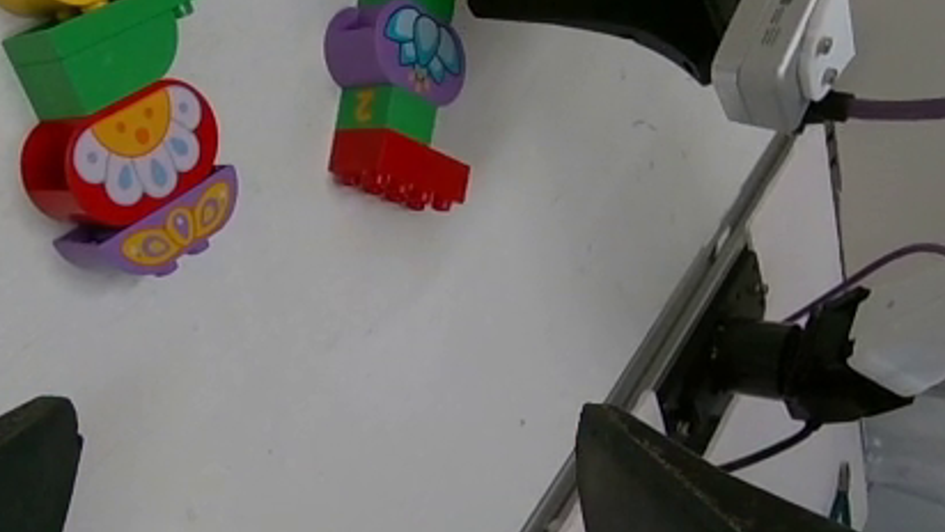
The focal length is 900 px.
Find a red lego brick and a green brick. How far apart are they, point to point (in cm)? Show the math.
Red lego brick: at (375, 161), depth: about 39.5 cm
Green brick: at (375, 106), depth: about 39.8 cm
Offset across the image: about 2.5 cm
Depth offset = 39.8 - 39.5 = 0.3 cm
Straight-line distance = sqrt(offset across the image^2 + depth offset^2) = sqrt(2.5^2 + 0.3^2) = 2.5 cm
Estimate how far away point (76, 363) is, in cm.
33.1
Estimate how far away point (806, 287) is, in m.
0.898
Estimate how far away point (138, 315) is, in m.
0.348
